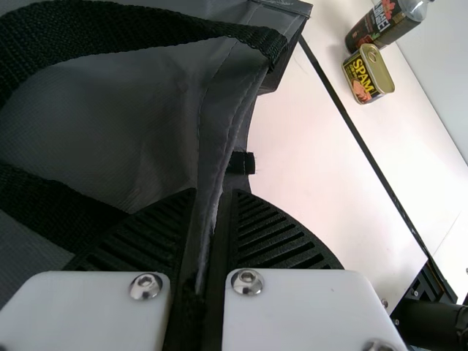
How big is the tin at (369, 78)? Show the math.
Actual span ≈ 8.4 cm
Opposite edges: (357, 52), (378, 98)
Apparent span = √((378 − 357)² + (98 − 52)²) = 51 px
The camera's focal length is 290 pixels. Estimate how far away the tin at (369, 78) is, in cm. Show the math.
Distance from the camera = focal length × actual span ÷ apparent span = 290 × 8.4 ÷ 51 = 47.8 cm
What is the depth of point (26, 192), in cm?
16.4
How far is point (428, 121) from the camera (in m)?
0.603
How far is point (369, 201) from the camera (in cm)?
44.4
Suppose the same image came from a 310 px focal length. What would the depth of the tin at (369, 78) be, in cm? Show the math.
Distance from the camera = focal length × actual span ÷ apparent span = 310 × 8.4 ÷ 51 = 51.1 cm
